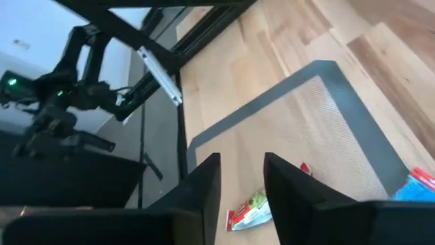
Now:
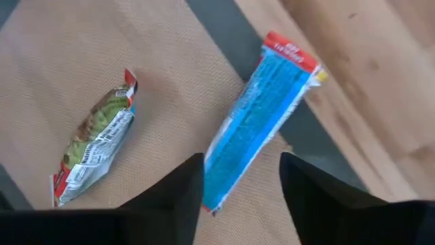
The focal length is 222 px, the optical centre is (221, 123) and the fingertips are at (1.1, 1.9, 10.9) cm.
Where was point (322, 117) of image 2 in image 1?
out of view
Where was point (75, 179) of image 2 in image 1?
[249, 217]
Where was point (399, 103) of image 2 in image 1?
out of view
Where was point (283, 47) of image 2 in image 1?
[427, 180]
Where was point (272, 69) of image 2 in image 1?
[415, 192]
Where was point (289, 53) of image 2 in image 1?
[431, 185]
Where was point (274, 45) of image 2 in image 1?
[419, 178]
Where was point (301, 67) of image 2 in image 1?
out of view
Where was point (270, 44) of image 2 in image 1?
[416, 176]
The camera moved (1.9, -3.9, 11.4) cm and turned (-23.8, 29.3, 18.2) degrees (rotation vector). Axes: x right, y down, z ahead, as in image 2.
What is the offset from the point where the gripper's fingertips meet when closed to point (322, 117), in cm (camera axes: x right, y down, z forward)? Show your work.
Match in image 1: out of view, so can't triangulate
Estimated depth: about 14.0 cm
Right of the camera = (x - centre x) * depth / focal length = (322 - 221) * 14.0 / 222 = 6.4 cm
Down from the camera = (y - centre y) * depth / focal length = (117 - 123) * 14.0 / 222 = -0.4 cm
From the fingertips = (right, down, depth) - fingertips = (6.4, -0.4, 14.0) - (1.1, 1.9, 10.9) = (5.3, -2.3, 3.1) cm
Is that point where the fingertips would close? no
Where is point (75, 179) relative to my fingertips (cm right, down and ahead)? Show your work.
Match in image 1: (249, 217)
Lens distortion: small
With the camera's turn undone = (249, 217) rotated by (23.8, -29.3, -18.2) degrees = (147, 127)
Parallax in x = 147 - 75 = 72 px
Pixels from centre = 147 - 221 = -74 px
Depth = (focal length * move right - pixels from centre * move ahead) / parallax = (222 * 1.9 - (-74) * 11.4) / 72 = (421.8 - (-843.6)) / 72 = 1265.4 / 72 = 17.6 cm
Right of the camera = (x - centre x) * depth / focal length = (75 - 221) * 17.6 / 222 = -11.6 cm
Down from the camera = (y - centre y) * depth / focal length = (179 - 123) * 17.6 / 222 = 4.4 cm
From the fingertips = (right, down, depth) - fingertips = (-11.6, 4.4, 17.6) - (1.1, 1.9, 10.9) = (-12.7, 2.5, 6.7) cm
Is that point where the fingertips would close? no
